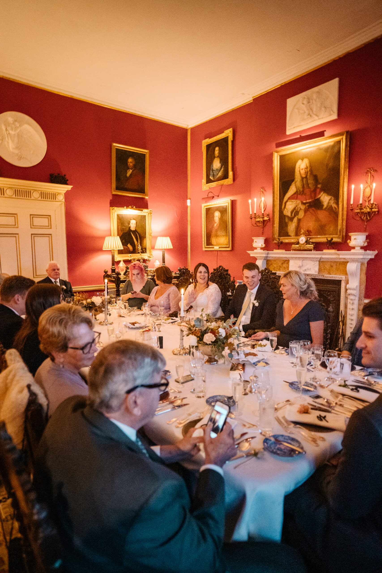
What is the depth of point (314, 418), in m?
1.520
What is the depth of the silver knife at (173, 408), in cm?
167.7
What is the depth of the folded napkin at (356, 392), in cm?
181.1
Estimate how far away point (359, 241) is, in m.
4.402
